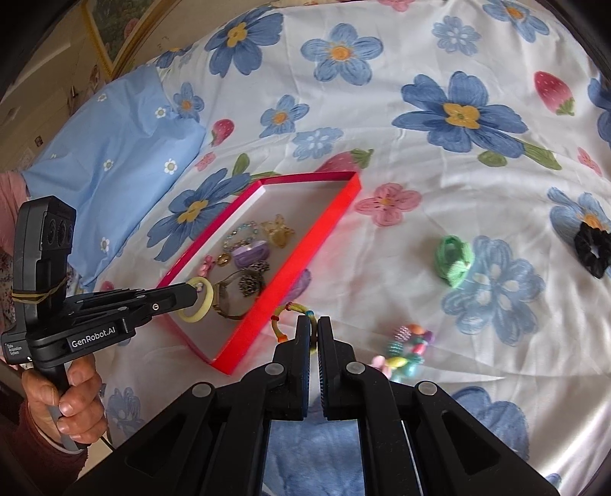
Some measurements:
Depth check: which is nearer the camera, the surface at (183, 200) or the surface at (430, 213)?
surface at (430, 213)
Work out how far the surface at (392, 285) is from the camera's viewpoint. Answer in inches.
7.9
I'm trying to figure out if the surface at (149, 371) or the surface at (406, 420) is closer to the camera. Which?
surface at (406, 420)
